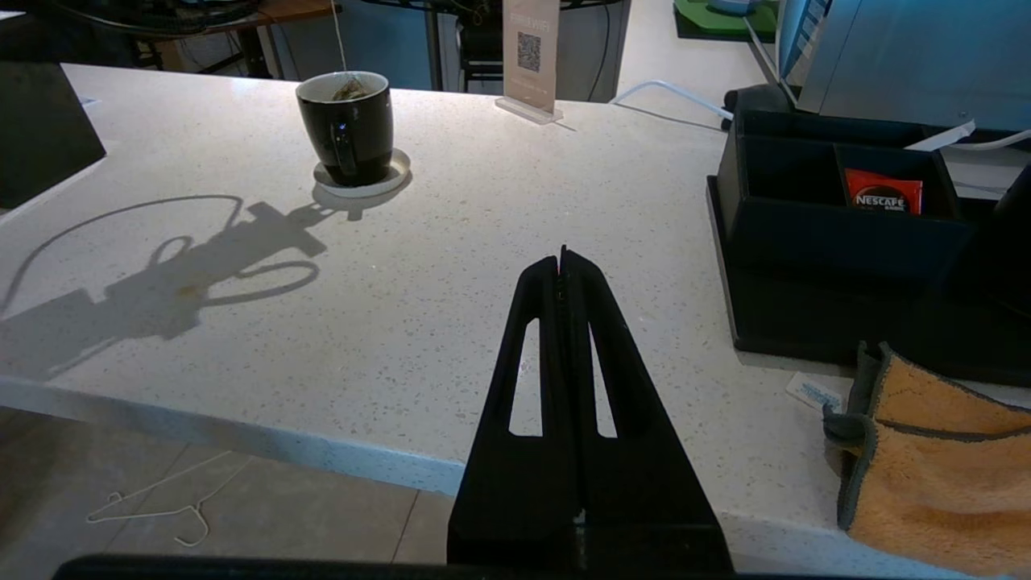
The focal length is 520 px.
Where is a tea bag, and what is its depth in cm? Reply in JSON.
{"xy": [347, 89], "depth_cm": 52.0}
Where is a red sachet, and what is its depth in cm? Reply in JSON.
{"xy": [883, 194], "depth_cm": 44.3}
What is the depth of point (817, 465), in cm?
30.7
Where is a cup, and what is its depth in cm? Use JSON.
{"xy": [345, 126], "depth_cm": 48.9}
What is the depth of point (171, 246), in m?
0.459
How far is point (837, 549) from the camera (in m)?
0.284
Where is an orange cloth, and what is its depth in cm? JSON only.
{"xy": [942, 459], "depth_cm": 27.0}
